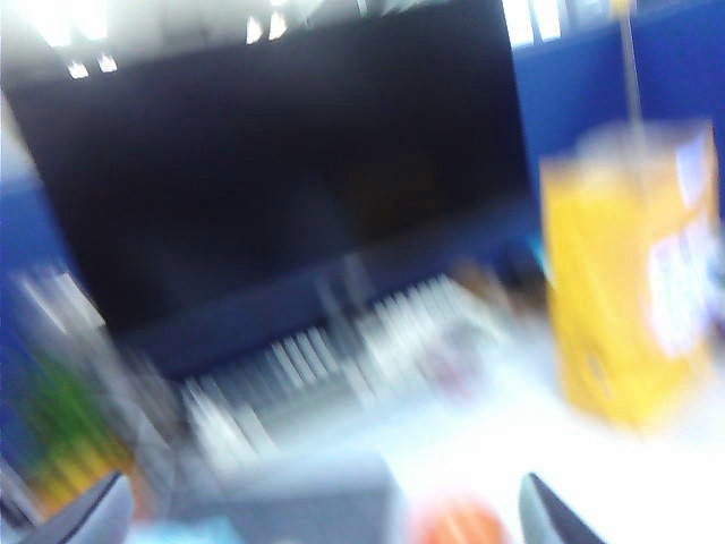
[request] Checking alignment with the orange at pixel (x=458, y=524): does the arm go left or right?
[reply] right
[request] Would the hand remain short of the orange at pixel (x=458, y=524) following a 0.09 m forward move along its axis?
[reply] yes
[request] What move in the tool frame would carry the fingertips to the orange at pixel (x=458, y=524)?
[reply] right by 0.070 m, then down by 0.260 m, then forward by 0.175 m
